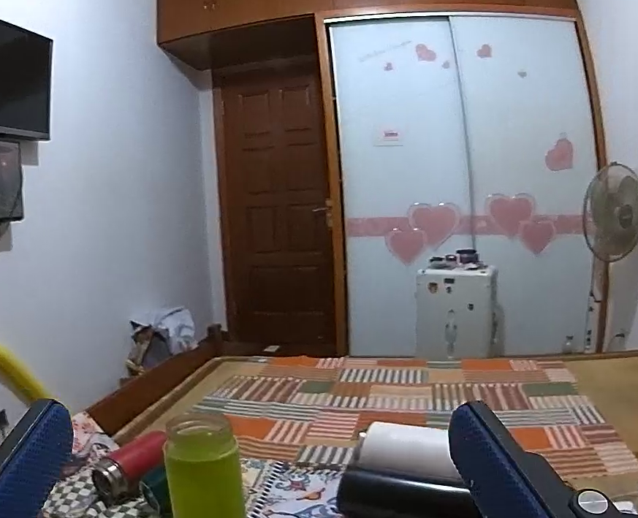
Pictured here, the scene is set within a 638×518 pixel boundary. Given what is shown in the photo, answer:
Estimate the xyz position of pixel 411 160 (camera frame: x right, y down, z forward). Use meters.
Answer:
(0.488, -0.514, 2.300)

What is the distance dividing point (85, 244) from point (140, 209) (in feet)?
1.737

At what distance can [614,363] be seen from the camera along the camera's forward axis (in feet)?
4.382

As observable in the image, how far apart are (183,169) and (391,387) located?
81.10 inches

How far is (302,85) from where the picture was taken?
294.0cm

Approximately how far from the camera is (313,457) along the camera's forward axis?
92.0cm

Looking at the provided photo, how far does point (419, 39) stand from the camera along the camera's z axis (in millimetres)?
2210

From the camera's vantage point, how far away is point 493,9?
208.4 cm

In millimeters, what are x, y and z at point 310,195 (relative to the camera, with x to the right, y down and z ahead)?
(-50, -424, 3010)

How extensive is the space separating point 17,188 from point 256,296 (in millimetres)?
2026

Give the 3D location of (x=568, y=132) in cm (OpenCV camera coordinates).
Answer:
(135.7, -68.1, 210.4)

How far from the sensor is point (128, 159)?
2154 mm

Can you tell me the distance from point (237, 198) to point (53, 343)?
1810 mm

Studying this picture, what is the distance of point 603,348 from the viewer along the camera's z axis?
2.068 m

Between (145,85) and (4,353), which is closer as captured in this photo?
(4,353)

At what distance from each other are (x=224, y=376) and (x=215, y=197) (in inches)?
75.14

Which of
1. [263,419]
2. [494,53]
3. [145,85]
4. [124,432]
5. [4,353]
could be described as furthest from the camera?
[145,85]

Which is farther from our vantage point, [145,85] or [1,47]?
[145,85]

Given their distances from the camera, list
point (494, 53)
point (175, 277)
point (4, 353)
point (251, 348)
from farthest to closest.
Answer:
point (251, 348), point (175, 277), point (494, 53), point (4, 353)

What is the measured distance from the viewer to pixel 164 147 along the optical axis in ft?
8.352

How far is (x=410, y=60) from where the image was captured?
2236mm

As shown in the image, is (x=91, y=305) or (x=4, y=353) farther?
(x=91, y=305)

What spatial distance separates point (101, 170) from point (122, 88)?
509mm
